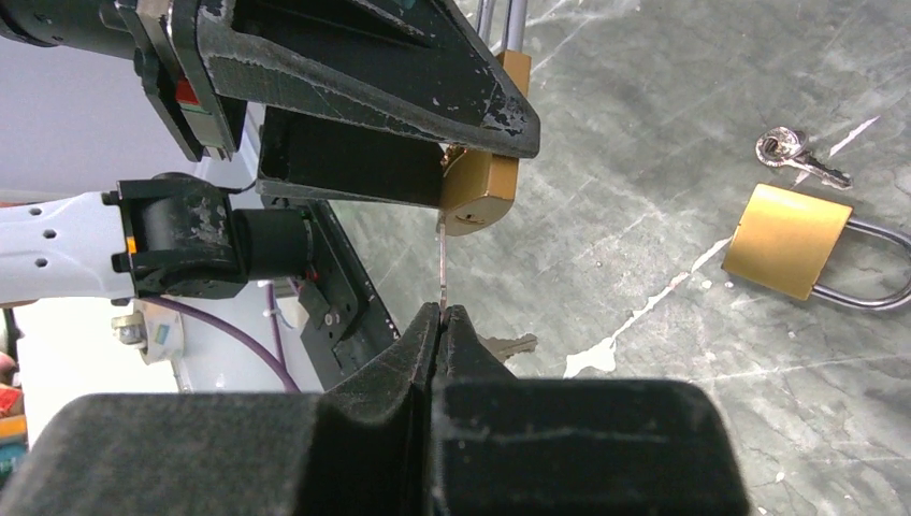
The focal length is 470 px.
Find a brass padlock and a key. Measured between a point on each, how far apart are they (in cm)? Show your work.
Brass padlock: at (792, 225), depth ≈ 16.9 cm
Key: at (782, 151), depth ≈ 18.0 cm
Difference in the image plane ≈ 3.0 cm
Depth difference = 18.0 − 16.9 = 1.1 cm
Straight-line distance = √(difference in the image plane² + depth difference²) = √(3.0² + 1.1²) = 3.2 cm
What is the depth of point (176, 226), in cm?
32.7
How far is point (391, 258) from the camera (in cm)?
35.9
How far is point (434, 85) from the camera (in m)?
0.118
